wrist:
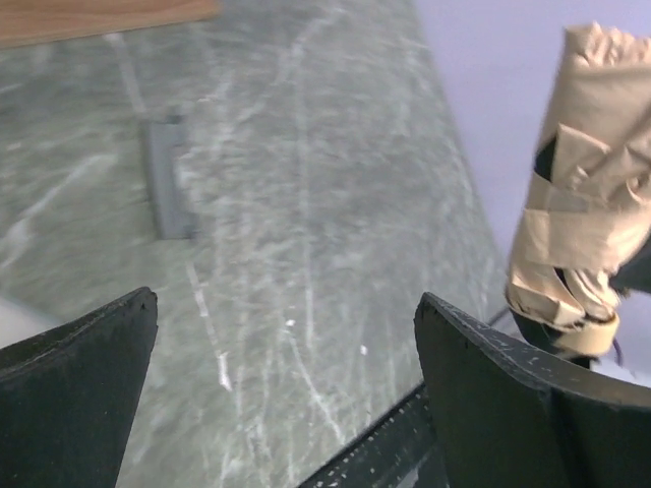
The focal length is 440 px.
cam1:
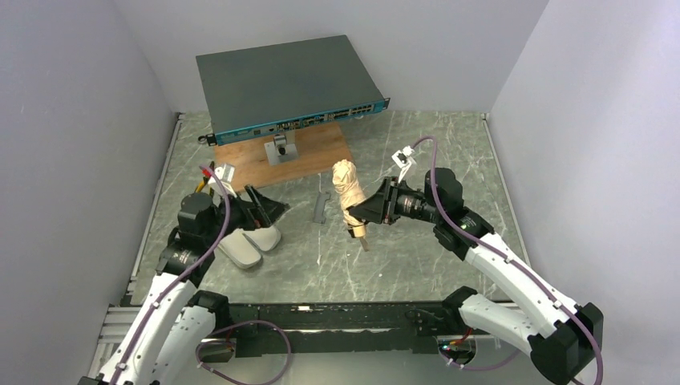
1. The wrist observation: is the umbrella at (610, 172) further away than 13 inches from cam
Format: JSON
{"estimate": false}
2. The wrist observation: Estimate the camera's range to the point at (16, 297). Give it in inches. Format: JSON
{"estimate_in": 10.5}
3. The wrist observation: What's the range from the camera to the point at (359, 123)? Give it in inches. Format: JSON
{"estimate_in": 23.2}
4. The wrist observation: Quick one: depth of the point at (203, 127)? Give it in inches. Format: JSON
{"estimate_in": 15.9}
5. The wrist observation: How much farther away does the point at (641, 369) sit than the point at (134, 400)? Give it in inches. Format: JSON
{"estimate_in": 24.1}
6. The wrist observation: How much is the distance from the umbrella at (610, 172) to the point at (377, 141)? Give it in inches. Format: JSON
{"estimate_in": 16.8}
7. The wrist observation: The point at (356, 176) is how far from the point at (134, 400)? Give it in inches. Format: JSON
{"estimate_in": 18.0}
